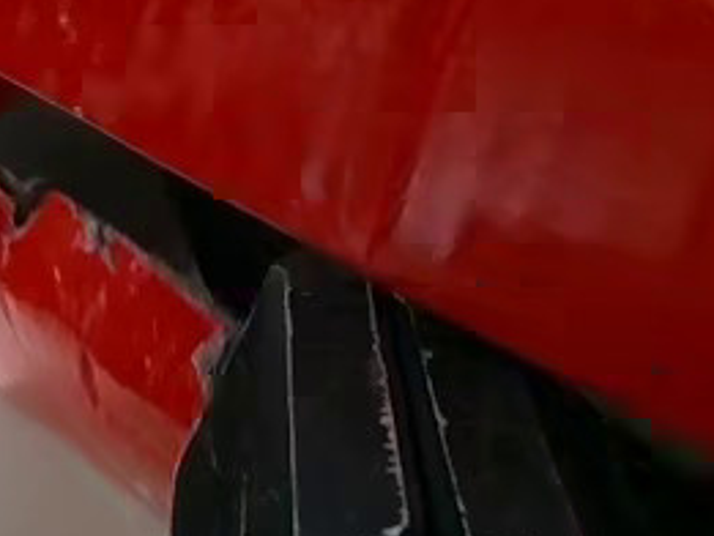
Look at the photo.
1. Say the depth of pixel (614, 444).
71 mm
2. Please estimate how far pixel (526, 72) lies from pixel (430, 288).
16 mm
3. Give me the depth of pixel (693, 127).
67 mm
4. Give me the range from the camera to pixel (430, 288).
76 mm
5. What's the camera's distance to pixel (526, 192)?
71 mm
